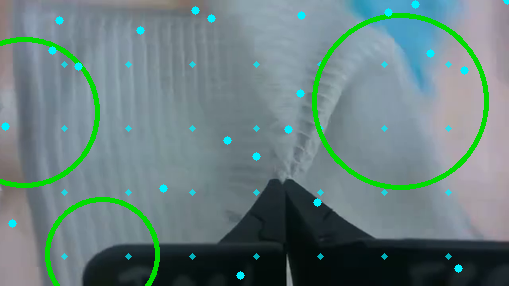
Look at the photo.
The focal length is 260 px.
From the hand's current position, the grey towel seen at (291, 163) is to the right.
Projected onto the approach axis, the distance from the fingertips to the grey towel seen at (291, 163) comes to 6.2 centimetres.
